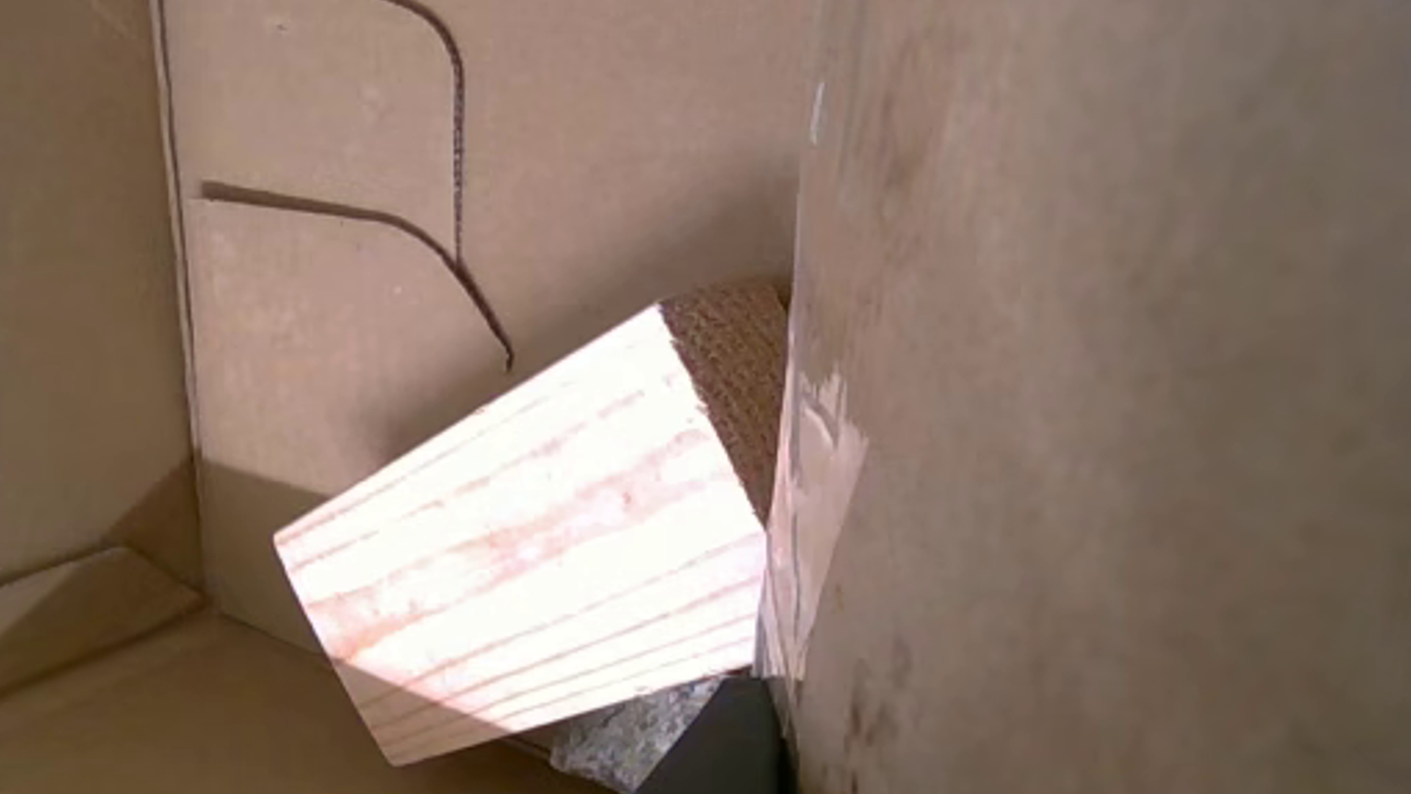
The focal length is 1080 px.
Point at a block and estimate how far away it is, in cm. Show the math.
Location: (551, 565)
Endpoints: (511, 394), (658, 688)
Size in pixels = sqrt((658 - 511)**2 + (688 - 394)**2) = 329 px
Physical size ~ 6.1 cm
Depth = focal length * physical size / size in pixels = 1080 * 6.1 / 329 = 20.0 cm
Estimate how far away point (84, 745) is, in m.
0.269
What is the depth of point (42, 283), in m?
0.263
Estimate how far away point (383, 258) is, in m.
0.255
